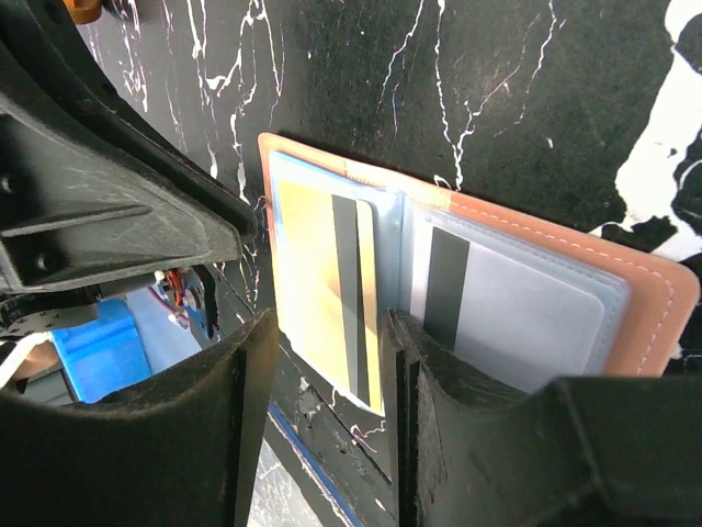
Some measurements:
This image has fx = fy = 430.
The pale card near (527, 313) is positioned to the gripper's right.
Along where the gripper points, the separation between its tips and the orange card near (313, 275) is 0.030 m.
